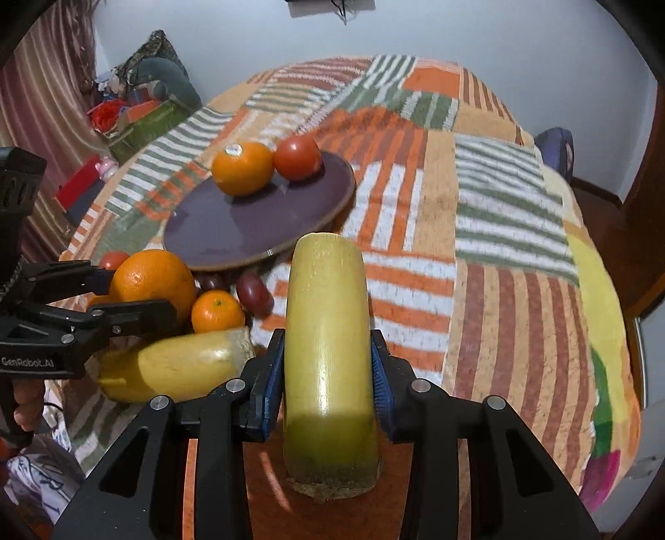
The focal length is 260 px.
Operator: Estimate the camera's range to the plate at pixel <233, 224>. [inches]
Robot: 8.7
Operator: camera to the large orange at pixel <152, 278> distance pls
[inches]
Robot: 4.9
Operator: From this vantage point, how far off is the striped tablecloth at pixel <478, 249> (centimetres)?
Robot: 17.1
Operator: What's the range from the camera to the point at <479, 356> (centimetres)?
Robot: 12.2
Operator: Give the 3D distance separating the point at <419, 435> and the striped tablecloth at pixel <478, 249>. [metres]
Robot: 0.159
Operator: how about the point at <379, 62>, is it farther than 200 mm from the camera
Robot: Yes
